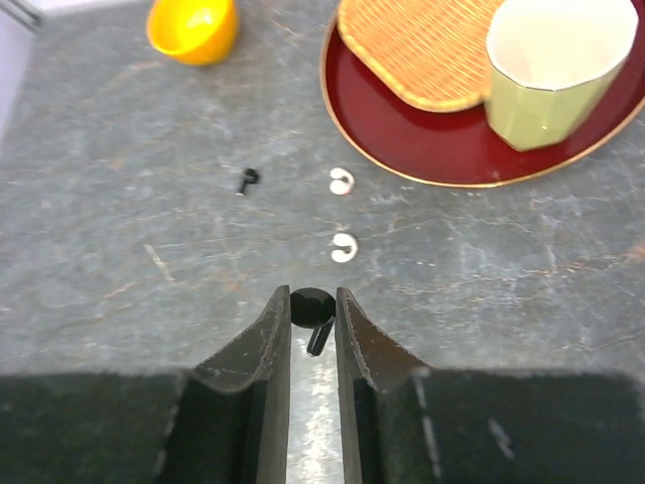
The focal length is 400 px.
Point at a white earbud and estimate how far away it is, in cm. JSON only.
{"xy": [344, 241], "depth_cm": 37.6}
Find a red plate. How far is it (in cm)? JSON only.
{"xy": [448, 150], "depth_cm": 36.7}
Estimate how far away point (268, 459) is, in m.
0.08
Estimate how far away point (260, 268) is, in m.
0.41
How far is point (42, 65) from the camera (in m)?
0.63
